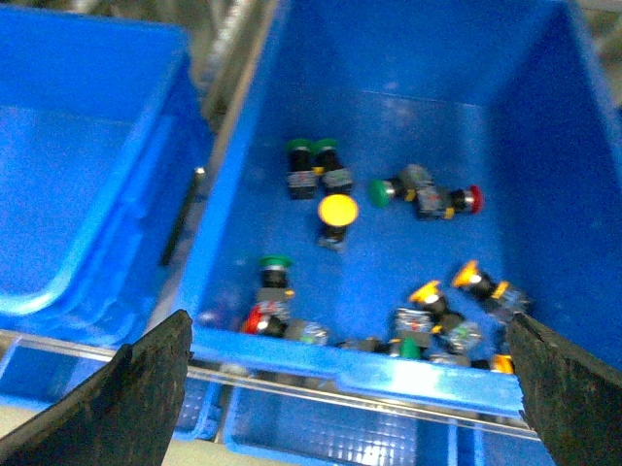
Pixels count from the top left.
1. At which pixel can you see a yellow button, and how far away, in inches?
(337, 210), 17.1 inches
